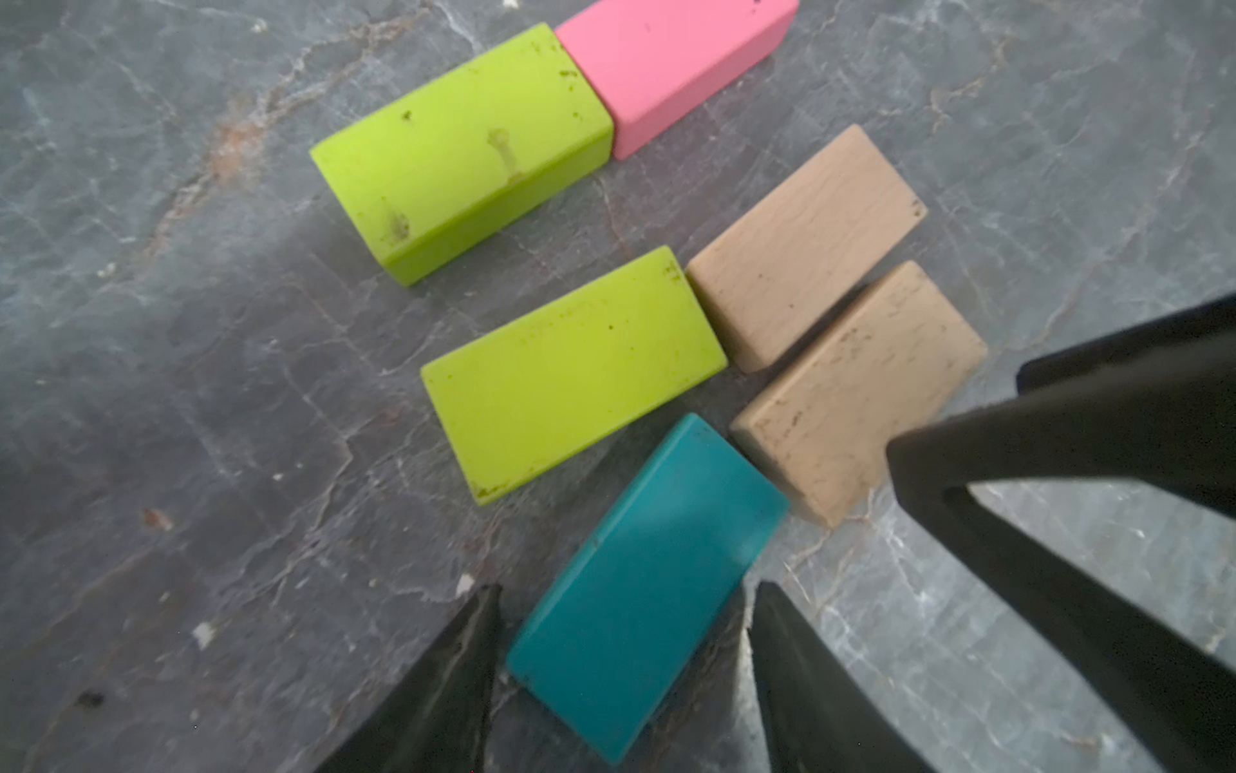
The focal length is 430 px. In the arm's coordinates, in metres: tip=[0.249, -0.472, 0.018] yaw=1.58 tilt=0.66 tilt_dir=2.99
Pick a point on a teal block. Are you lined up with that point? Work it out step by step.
Teal block: pixel (660, 556)
Where the gripper would land if lowered straight down: (623, 619)
Offset right in the image ~ 0.006 m
Offset up in the image ~ 0.014 m
Image right, in the arm's axes = (cos(yaw), sin(yaw)) = (cos(1.58), sin(1.58)) = (-0.009, 1.000)
Image up, in the arm's axes = (-sin(yaw), cos(yaw)) = (-1.000, -0.009)
Move = offset right * image right + offset up * image up = 0.006 * (-0.009, 1.000) + 0.014 * (-1.000, -0.009) = (-0.014, 0.006) m
Goal = tip + move = (0.249, -0.472) + (-0.014, 0.006) = (0.235, -0.466) m
Length of the move = sqrt((-0.014)**2 + 0.006**2) = 0.015 m
Lined up (within 0.02 m)? 0.015 < 0.02, so yes
